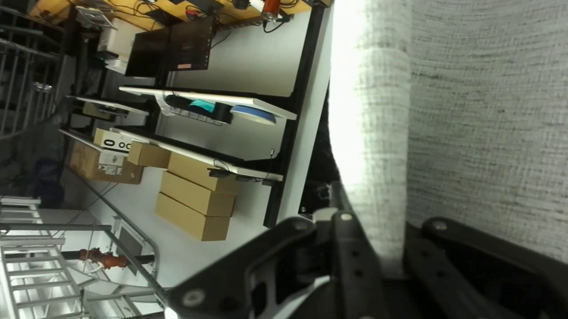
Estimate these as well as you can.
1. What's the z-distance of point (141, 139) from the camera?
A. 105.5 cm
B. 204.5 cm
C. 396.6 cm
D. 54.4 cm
B
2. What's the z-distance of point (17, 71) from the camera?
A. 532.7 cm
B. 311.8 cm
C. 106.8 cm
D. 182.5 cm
B
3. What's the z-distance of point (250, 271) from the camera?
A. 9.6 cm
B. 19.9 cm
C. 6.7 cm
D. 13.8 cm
A
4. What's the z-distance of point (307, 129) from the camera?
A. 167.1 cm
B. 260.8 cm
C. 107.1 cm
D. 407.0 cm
A
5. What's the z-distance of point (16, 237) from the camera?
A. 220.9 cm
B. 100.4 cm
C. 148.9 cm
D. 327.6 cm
A
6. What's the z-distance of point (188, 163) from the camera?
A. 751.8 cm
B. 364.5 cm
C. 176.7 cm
C
